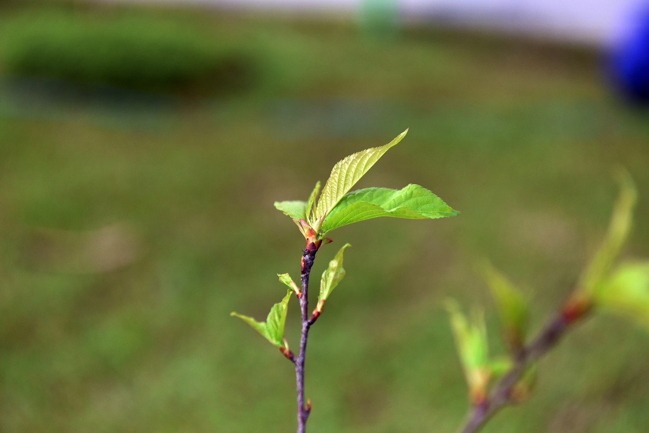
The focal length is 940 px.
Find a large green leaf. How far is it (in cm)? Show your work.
Location: (385, 207)
Endpoints: (324, 218), (457, 211)
Size in the image = sqrt((457 - 324)^2 + (218 - 211)^2) = 133 px
Actual size ≈ 4.5 cm
Depth = focal length * actual size / size in the image = 940 * 4.5 / 133 = 31.8 cm
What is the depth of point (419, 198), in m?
0.319
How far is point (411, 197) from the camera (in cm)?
32.0
